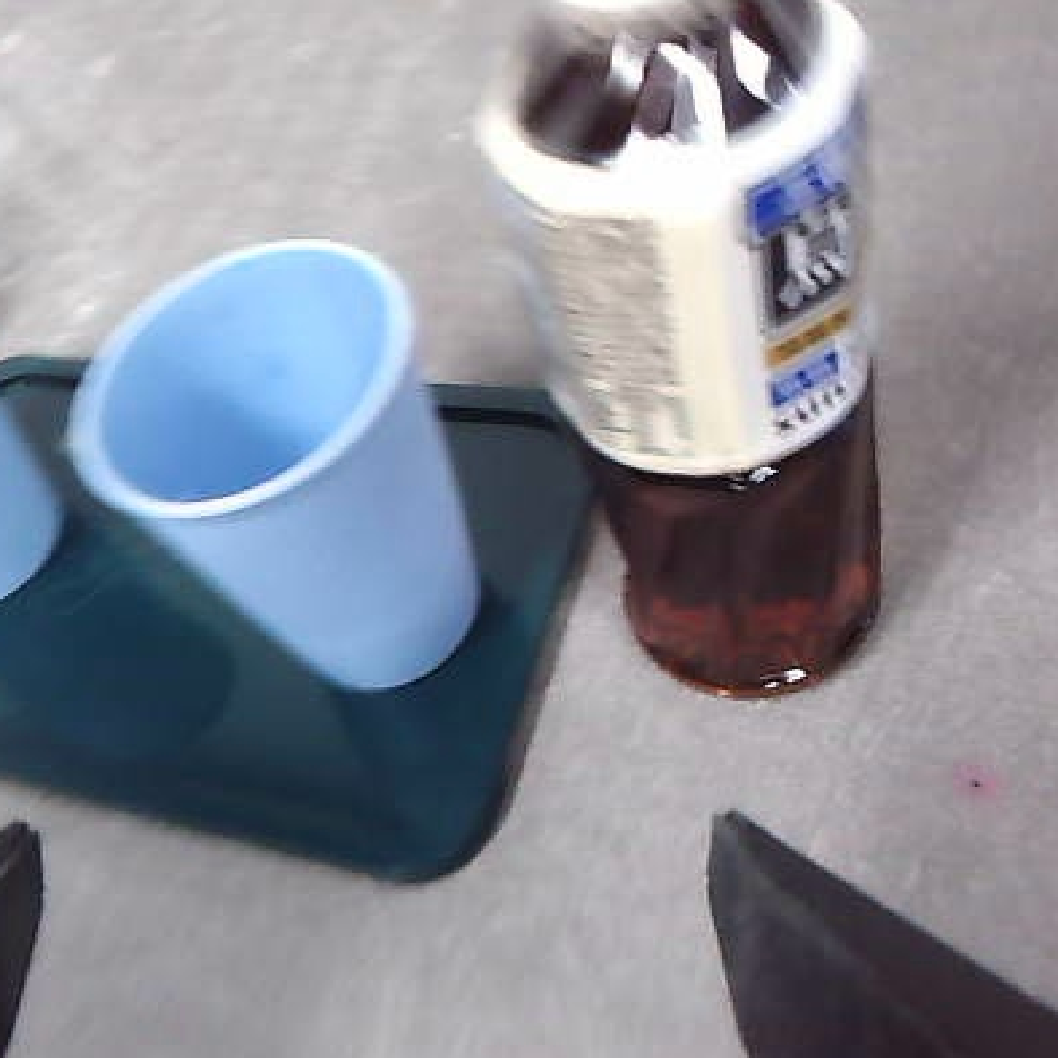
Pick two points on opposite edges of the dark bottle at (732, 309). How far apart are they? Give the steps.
Physical size ≈ 5.9 cm
Edges: (538, 316), (863, 305)
Size in pixels = √((863 − 538)² + (316 − 305)²) = 325 px
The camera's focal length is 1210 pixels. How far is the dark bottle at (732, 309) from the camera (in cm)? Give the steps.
Depth = focal length × physical size ÷ size in pixels = 1210 × 5.9 ÷ 325 = 22.0 cm
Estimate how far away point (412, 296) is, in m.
0.43
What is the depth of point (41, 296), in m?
0.51
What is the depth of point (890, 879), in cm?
27.8
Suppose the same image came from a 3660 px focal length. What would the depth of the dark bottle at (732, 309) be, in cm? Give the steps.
Depth = focal length × physical size ÷ size in pixels = 3660 × 5.9 ÷ 325 = 66.4 cm
